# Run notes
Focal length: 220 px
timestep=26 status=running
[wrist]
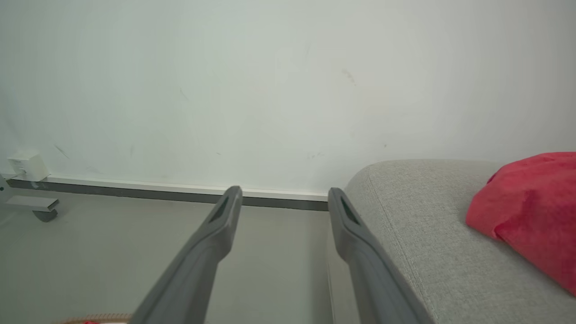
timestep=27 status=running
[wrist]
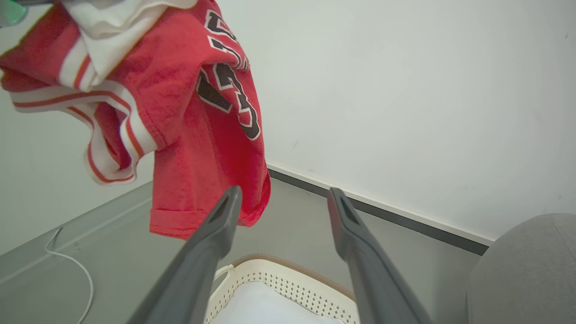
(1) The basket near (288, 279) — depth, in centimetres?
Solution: Its depth is about 49.3 centimetres.
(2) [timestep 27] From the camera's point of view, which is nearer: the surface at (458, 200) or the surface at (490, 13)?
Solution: Going with the surface at (490, 13).
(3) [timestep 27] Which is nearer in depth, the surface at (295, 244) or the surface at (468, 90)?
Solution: That's the surface at (468, 90).
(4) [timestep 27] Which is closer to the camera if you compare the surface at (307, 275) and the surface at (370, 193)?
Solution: The surface at (307, 275) is nearer the lens.
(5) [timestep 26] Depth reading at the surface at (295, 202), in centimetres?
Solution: The surface at (295, 202) sits about 75.1 centimetres away.
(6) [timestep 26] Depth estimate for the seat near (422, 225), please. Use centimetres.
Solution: Roughly 25.0 centimetres.
